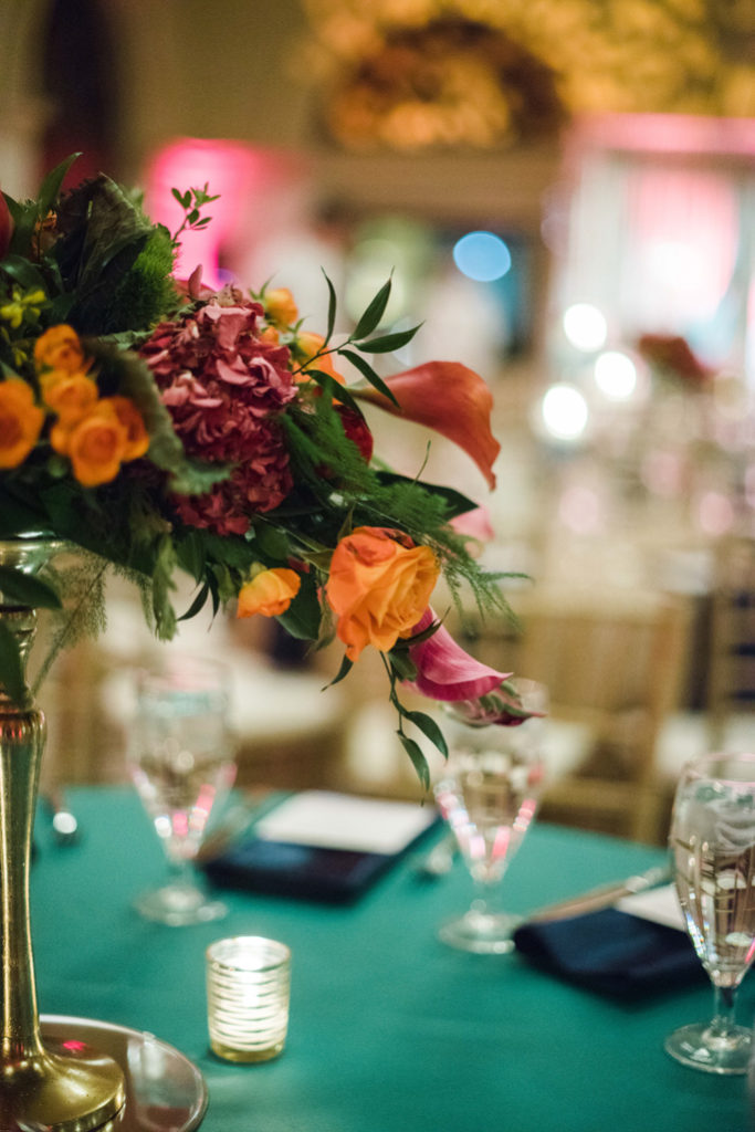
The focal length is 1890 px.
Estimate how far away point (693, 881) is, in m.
1.08
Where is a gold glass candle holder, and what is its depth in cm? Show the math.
Position in the image: (248, 997)
Edge pixels: (247, 1061), (248, 935)
Size in pixels = sqrt((248 - 247)**2 + (1061 - 935)**2) = 126 px
Physical size ~ 7.2 cm
Depth = focal length * physical size / size in pixels = 1890 * 7.2 / 126 = 108.0 cm
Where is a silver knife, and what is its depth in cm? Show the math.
Position in the image: (601, 895)
Edge pixels: (526, 922), (670, 871)
Size in pixels = sqrt((670 - 526)**2 + (922 - 871)**2) = 153 px
Physical size ~ 10.4 cm
Depth = focal length * physical size / size in pixels = 1890 * 10.4 / 153 = 128.5 cm
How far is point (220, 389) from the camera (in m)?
0.94
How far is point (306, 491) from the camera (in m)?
1.00
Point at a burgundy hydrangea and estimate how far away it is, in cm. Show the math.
Position in the image: (227, 407)
Edge pixels: (210, 297), (244, 531)
Size in pixels = sqrt((244 - 210)**2 + (531 - 297)**2) = 236 px
Physical size ~ 11.9 cm
Depth = focal length * physical size / size in pixels = 1890 * 11.9 / 236 = 95.3 cm
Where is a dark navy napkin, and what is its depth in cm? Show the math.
Position in the image: (304, 869)
Edge pixels: (205, 869), (436, 824)
Size in pixels = sqrt((436 - 205)**2 + (869 - 824)**2) = 235 px
Physical size ~ 16.5 cm
Depth = focal length * physical size / size in pixels = 1890 * 16.5 / 235 = 132.7 cm
